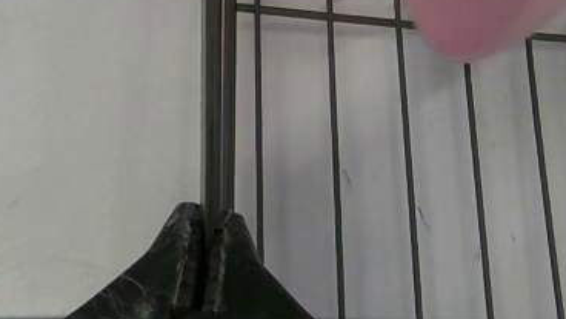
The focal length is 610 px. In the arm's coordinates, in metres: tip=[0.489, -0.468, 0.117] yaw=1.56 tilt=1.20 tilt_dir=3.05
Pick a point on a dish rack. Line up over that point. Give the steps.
Dish rack: at (536, 190)
Spot straight below the gripper: (175, 267)
Offset right in the picture ~ 0.155 m
Offset up in the picture ~ 0.038 m
Picture right, in the arm's axes = (cos(yaw), sin(yaw)) = (cos(1.56), sin(1.56)) = (0.011, 1.000)
Picture up, in the arm's axes = (-sin(yaw), cos(yaw)) = (-1.000, 0.011)
Move = offset right * picture right + offset up * picture up = 0.155 * (0.011, 1.000) + 0.038 * (-1.000, 0.011) = (-0.036, 0.155) m
Goal = tip + move = (0.489, -0.468) + (-0.036, 0.155) = (0.453, -0.313) m
Distance to move = sqrt((-0.036)**2 + 0.155**2) = 0.159 m
Lined up to begin with (within 0.02 m)? 0.159 >= 0.02, so no
